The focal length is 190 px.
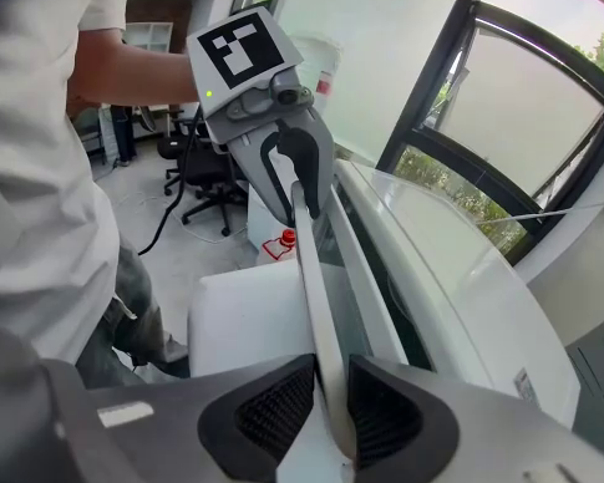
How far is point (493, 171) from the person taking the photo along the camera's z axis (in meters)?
0.612

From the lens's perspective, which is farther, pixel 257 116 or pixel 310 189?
pixel 310 189

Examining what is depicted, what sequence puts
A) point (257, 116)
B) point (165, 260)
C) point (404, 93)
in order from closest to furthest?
1. point (257, 116)
2. point (404, 93)
3. point (165, 260)

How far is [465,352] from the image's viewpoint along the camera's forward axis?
0.077 m

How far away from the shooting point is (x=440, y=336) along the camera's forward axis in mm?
87

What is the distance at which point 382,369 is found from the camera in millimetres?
69

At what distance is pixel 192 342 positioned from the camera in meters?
0.277

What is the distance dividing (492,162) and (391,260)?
120.9cm

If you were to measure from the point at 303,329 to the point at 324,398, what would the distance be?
0.250 m

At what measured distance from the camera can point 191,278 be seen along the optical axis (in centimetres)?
115.0

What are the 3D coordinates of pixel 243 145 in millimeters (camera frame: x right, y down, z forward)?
(-54, -88, 166)

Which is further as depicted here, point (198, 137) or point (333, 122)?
point (198, 137)

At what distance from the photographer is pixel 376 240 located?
0.140 metres

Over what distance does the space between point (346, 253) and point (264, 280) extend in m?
0.280

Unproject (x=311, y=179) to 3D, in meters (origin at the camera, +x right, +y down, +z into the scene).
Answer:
(0.009, -0.063, 0.192)

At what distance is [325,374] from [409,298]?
7.2cm

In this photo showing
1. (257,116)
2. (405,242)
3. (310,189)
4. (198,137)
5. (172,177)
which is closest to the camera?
(405,242)

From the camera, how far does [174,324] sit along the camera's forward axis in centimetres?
93.0

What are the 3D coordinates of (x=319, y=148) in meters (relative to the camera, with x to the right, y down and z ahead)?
(0.015, -0.093, 0.182)

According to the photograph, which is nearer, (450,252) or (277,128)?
(450,252)

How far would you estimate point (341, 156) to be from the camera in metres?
1.318

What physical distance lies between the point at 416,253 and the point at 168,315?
1269mm

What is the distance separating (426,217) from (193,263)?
1.379 meters
